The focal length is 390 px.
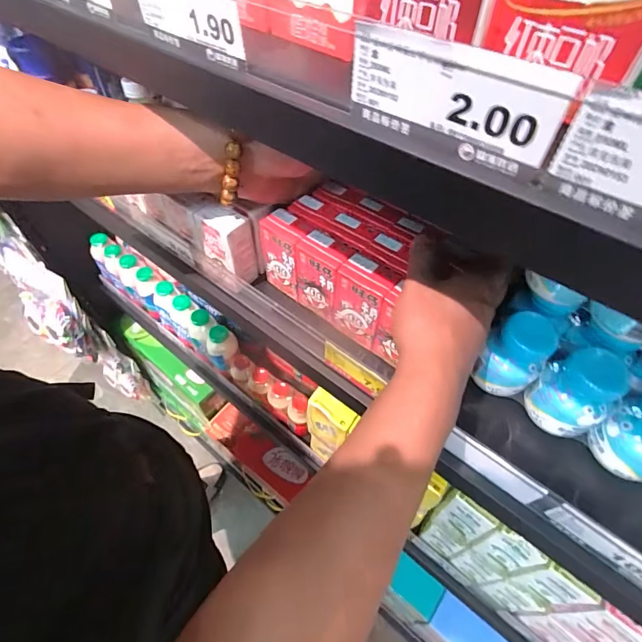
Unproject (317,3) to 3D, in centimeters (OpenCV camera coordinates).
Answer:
(-0.2, -17.6, 21.7)

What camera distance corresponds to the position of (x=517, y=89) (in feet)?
0.461

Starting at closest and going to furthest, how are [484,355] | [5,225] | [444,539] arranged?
1. [484,355]
2. [444,539]
3. [5,225]

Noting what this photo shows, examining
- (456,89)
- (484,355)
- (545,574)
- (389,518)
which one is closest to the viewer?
(456,89)

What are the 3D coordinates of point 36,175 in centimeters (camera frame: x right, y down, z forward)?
(-21.8, -11.2, 30.0)

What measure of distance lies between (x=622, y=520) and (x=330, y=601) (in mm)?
257

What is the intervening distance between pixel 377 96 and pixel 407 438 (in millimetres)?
180

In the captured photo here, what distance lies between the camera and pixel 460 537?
479 mm

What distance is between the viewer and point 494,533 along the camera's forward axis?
418 mm

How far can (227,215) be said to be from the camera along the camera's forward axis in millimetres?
390

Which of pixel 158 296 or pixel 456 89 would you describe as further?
pixel 158 296

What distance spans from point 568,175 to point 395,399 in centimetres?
15.1

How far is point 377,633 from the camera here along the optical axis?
1.051 meters

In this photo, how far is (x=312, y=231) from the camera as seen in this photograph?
0.377 metres

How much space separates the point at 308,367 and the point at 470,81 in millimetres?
303

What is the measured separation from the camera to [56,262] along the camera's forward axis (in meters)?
0.914

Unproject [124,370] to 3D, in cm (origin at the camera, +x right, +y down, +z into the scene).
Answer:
(-52.0, 13.1, 103.2)

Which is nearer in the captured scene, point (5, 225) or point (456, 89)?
point (456, 89)

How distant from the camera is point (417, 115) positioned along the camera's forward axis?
0.170 metres

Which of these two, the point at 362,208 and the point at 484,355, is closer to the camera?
the point at 484,355

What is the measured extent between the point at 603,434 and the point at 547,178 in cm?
26.2

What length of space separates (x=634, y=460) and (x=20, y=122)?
51.8 cm

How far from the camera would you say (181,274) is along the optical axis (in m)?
0.467
